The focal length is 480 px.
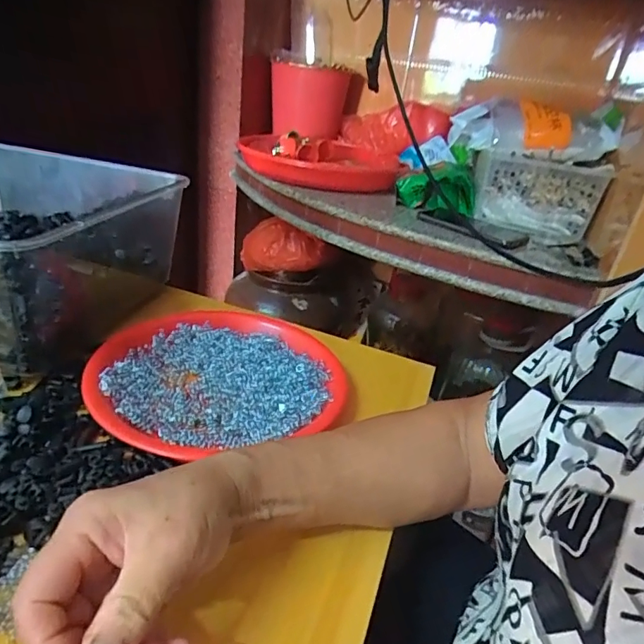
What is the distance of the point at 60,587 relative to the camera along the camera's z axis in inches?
8.10

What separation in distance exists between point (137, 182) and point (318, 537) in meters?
0.506

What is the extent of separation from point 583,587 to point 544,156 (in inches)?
29.33

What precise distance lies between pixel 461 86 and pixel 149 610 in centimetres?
228.4

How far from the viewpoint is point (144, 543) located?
21.7 centimetres

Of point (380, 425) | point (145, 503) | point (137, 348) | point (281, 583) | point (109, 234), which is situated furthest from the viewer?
point (109, 234)

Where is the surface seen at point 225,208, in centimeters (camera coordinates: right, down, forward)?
(-26.1, -30.9, 129.1)

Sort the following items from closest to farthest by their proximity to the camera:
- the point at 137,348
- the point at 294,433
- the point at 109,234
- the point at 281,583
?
the point at 281,583, the point at 294,433, the point at 137,348, the point at 109,234

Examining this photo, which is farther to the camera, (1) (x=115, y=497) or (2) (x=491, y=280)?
(2) (x=491, y=280)

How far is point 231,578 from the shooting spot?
11.60 inches

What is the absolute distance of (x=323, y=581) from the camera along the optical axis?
30.5cm

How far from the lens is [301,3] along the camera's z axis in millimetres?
1217

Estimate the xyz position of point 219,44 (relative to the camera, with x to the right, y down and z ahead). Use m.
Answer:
(-0.217, -0.587, 1.007)

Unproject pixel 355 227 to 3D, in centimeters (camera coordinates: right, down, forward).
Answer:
(5.6, -15.9, 80.0)

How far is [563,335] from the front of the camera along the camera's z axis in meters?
0.301

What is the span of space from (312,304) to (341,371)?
2.331 feet

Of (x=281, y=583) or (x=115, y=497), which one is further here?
(x=281, y=583)

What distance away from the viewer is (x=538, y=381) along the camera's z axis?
292 millimetres

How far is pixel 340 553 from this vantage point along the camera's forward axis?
324mm

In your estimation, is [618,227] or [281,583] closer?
[281,583]

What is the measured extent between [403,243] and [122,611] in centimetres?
63.5

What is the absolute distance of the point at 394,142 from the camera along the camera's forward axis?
43.68 inches

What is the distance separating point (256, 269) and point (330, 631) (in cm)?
94.8
